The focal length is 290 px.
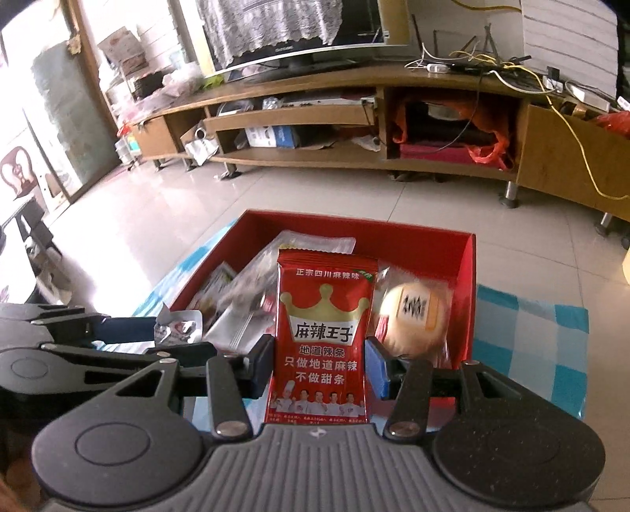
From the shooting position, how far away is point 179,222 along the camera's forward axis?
3.549 feet

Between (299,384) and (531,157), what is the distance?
2.602 feet

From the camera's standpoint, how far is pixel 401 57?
84.2 cm

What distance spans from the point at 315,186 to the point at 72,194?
7.791 feet

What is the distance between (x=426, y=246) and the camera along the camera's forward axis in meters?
0.306

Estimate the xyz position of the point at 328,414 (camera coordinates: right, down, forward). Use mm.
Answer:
(5, 65, 125)

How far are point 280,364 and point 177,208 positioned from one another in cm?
124.3

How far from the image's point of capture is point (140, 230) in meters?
1.136

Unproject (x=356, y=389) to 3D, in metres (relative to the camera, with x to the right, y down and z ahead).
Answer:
(0.018, 0.054, 0.130)

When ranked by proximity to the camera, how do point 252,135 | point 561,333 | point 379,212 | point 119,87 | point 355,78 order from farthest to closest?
point 119,87 → point 252,135 → point 379,212 → point 355,78 → point 561,333

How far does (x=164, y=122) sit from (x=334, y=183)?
0.959 metres

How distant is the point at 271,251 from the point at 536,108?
0.700 meters

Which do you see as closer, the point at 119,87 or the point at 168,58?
the point at 168,58

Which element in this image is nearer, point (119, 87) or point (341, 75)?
point (341, 75)

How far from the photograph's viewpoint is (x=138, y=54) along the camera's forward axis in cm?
120.3

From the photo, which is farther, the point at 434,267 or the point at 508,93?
the point at 508,93

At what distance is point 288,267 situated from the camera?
15.0 cm

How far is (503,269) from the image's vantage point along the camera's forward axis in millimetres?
632

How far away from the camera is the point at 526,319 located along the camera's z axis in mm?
266

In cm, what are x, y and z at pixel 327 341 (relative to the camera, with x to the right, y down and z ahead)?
(0.4, 3.3, 13.9)

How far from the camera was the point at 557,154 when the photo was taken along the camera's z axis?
0.511 metres

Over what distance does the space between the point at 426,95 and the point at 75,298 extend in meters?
1.502

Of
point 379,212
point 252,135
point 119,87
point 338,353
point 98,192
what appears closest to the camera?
point 338,353
